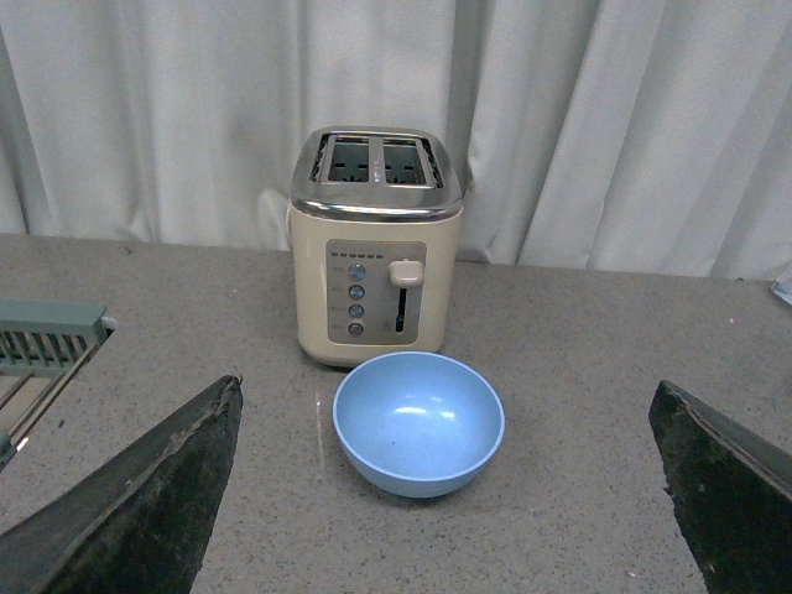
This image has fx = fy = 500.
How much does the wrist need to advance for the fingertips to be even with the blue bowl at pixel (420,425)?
Estimated 25.3 cm.
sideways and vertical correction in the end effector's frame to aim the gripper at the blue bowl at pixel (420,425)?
Move 1.2 cm right and 25.1 cm down.
